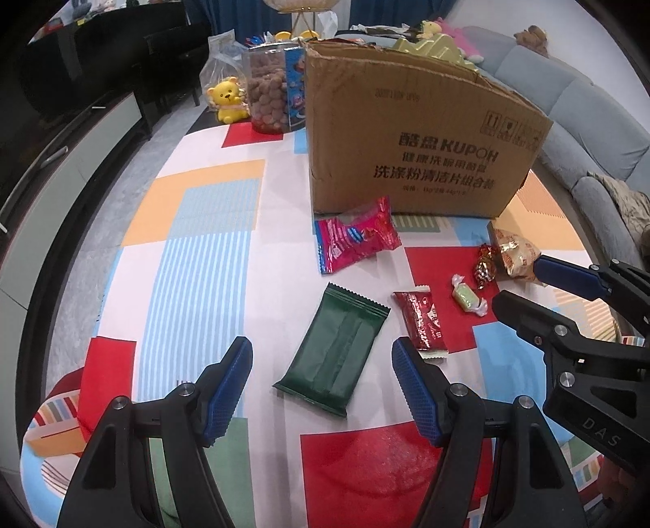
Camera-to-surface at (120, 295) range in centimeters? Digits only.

19.6

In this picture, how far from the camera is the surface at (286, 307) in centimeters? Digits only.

19.6

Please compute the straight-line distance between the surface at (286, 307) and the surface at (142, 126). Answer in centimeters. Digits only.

172.2

